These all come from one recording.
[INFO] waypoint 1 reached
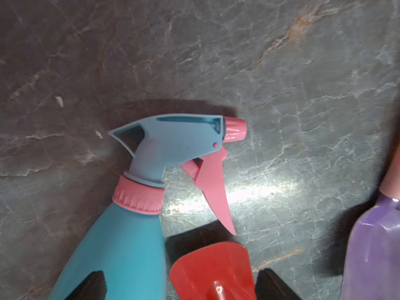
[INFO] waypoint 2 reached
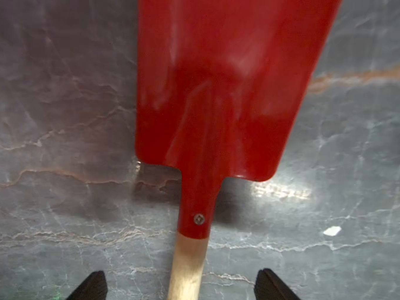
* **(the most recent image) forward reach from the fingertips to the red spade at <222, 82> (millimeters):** 25
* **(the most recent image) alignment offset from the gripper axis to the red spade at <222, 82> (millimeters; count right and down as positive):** 17, -80
